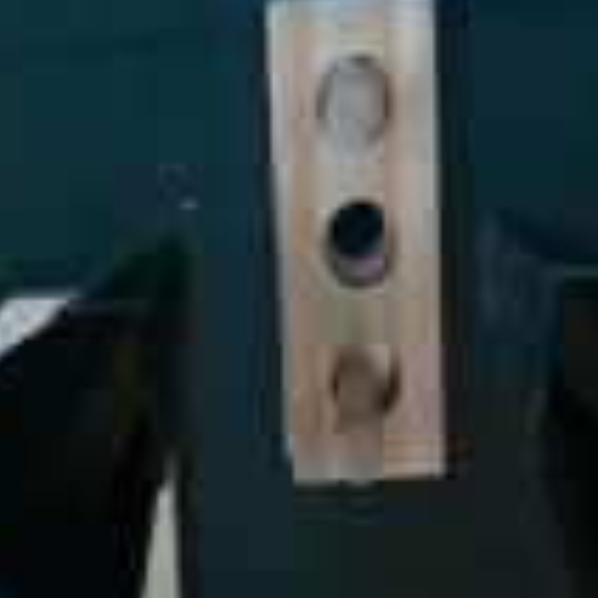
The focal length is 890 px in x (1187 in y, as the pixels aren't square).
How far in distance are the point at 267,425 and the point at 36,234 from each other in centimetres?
5.7

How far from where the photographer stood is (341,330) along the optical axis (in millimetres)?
176

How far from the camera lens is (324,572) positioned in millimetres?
198

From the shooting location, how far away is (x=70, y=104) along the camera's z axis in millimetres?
176

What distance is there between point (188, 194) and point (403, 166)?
0.143 ft

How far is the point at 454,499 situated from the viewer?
0.192 m

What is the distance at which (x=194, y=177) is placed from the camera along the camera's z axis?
178mm

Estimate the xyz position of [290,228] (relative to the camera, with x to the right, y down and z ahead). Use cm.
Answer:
(-0.2, -1.0, 17.2)

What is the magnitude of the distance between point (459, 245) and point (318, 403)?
37 millimetres

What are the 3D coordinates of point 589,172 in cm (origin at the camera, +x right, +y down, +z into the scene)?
(5.7, -1.9, 17.3)

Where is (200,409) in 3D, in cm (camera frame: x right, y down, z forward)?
(-2.1, 1.7, 19.0)

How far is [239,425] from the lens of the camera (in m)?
0.191

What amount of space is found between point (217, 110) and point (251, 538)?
71mm

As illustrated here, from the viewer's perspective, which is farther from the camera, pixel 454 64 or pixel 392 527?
pixel 392 527

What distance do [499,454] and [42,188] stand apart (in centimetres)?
10.3

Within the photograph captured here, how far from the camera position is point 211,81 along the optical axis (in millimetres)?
173

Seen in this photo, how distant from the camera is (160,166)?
178 millimetres

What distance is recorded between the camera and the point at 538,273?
0.121m

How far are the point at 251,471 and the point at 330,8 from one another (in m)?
0.076
